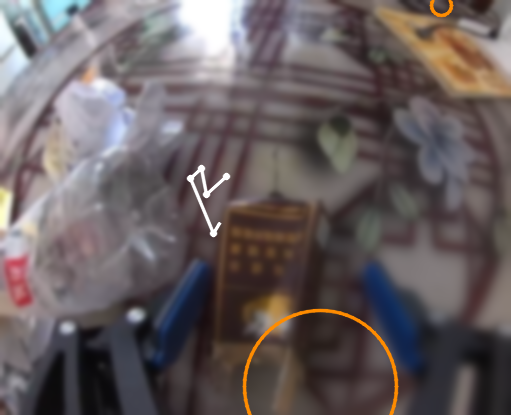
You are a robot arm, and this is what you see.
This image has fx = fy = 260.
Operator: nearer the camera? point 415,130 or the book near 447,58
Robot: point 415,130
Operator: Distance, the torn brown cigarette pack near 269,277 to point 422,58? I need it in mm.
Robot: 240 mm
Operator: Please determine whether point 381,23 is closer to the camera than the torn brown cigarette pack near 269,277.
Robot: no
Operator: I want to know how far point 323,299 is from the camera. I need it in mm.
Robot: 117 mm
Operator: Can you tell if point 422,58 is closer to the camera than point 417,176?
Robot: no
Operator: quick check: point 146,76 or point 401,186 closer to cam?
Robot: point 401,186
